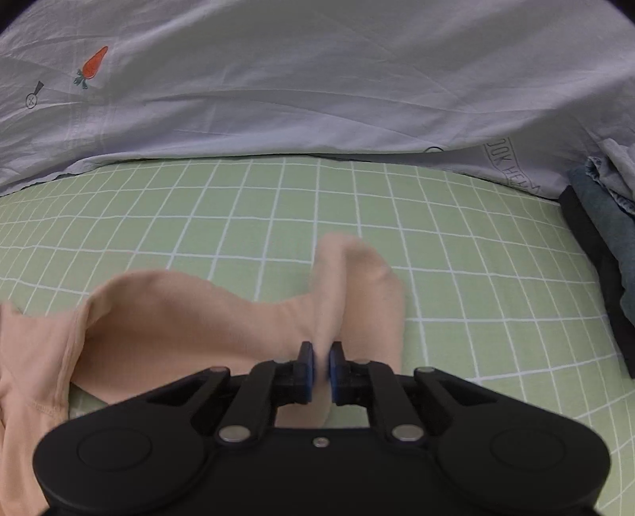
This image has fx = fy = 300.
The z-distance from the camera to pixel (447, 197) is 30.0 centimetres.
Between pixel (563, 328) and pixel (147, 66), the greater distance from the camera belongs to pixel (147, 66).
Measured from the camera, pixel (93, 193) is 26.6 centimetres away.
